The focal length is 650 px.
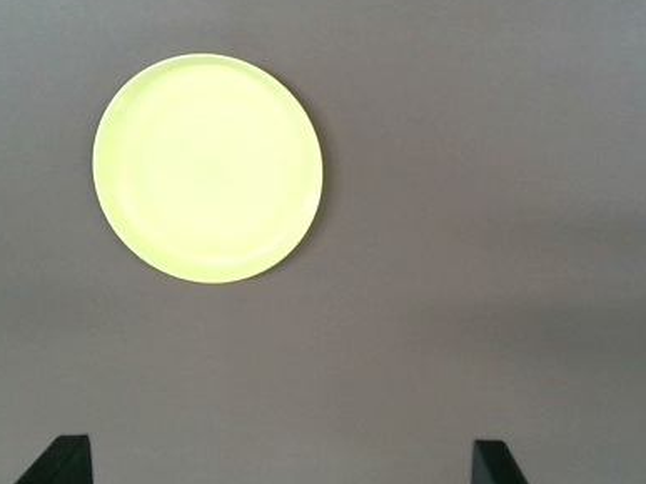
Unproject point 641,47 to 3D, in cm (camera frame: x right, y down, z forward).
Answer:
(24.7, -15.1, 49.0)

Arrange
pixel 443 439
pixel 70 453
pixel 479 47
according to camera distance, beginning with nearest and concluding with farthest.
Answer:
1. pixel 70 453
2. pixel 479 47
3. pixel 443 439

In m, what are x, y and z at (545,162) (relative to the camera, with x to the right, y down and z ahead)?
(0.179, -0.064, 0.517)

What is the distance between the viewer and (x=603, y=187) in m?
0.52

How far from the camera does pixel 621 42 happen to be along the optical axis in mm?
490

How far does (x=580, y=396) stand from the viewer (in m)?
0.57

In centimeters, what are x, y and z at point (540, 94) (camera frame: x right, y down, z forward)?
(17.2, -11.7, 50.4)

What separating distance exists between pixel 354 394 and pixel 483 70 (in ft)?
0.98

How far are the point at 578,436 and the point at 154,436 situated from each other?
0.38 metres

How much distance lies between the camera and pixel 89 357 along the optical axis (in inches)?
23.01

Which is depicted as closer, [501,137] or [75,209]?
[501,137]

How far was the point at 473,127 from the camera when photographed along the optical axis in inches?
20.21

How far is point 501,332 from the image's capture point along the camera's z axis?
1.826 feet

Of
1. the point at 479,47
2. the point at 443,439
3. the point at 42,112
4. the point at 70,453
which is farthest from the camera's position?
the point at 443,439

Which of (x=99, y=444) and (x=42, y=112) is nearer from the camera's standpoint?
(x=42, y=112)

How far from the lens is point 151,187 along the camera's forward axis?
0.54 m

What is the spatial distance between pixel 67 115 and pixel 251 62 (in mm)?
159

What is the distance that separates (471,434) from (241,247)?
0.27m

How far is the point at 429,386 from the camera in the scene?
1.882 feet

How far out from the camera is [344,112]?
516mm

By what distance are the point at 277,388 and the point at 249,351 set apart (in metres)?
0.04

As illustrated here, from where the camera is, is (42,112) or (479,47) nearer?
(479,47)

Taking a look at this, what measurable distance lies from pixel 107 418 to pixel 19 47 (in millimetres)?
333
